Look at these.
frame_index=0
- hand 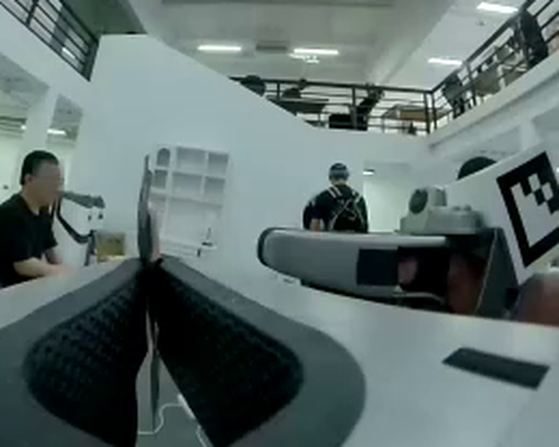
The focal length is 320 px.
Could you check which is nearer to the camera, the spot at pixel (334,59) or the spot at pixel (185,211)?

the spot at pixel (185,211)

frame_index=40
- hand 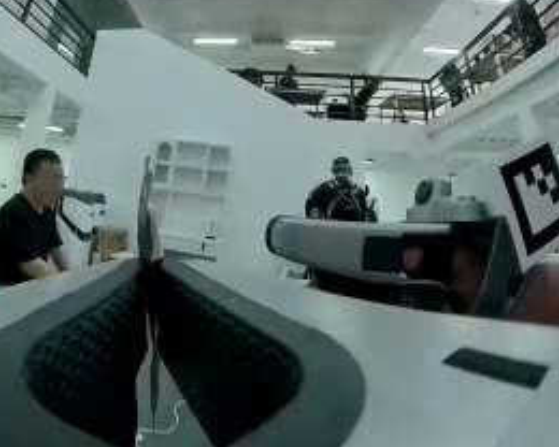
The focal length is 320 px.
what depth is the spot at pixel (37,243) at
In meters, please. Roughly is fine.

1.4 meters

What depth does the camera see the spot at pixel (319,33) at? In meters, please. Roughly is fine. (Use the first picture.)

7.7 meters

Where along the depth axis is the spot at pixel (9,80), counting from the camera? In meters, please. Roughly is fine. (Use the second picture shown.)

3.4 meters

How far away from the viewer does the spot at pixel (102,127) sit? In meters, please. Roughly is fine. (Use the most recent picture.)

4.0 meters

